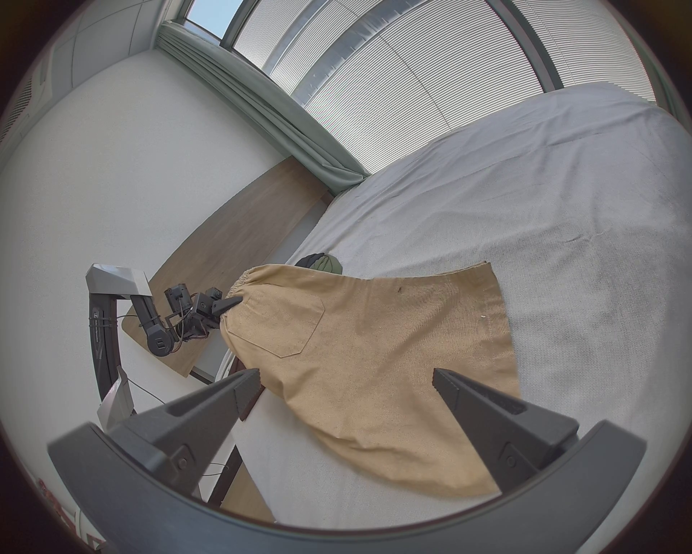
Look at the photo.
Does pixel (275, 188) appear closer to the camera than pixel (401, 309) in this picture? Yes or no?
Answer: no
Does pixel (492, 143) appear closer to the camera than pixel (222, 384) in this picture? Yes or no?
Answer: no
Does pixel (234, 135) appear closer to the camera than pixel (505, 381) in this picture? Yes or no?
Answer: no
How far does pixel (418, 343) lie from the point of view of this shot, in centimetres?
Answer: 22.2 centimeters
